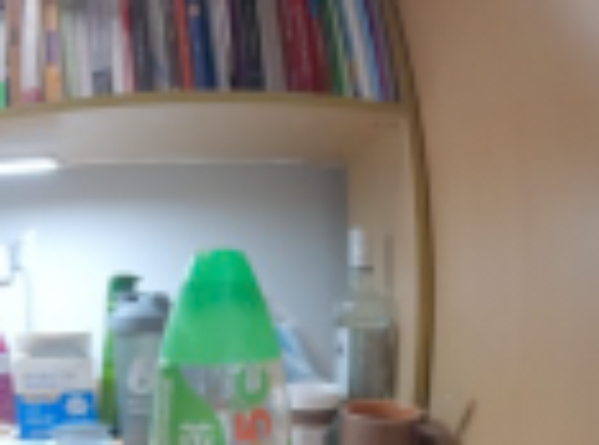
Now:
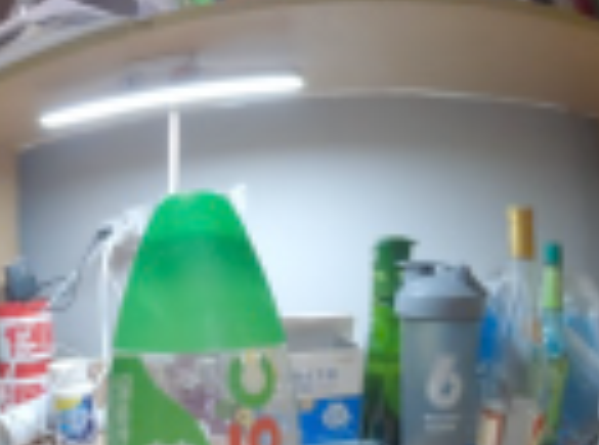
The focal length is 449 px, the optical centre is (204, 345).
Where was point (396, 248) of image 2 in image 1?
[121, 282]
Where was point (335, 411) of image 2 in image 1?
[76, 402]
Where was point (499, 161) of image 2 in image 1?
[241, 208]
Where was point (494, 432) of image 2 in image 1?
hidden
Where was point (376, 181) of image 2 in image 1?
[134, 228]
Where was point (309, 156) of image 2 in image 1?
[84, 208]
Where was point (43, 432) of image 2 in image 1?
out of view
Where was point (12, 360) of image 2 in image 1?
out of view
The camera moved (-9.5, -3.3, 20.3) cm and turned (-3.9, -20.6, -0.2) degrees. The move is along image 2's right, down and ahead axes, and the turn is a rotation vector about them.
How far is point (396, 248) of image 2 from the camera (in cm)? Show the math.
Match in image 1: (121, 282)
Lens distortion: too large to triangulate
Estimated depth ~ 45.3 cm
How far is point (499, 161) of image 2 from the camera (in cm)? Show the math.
Match in image 1: (241, 208)
Lens distortion: too large to triangulate
Estimated depth ~ 53.2 cm
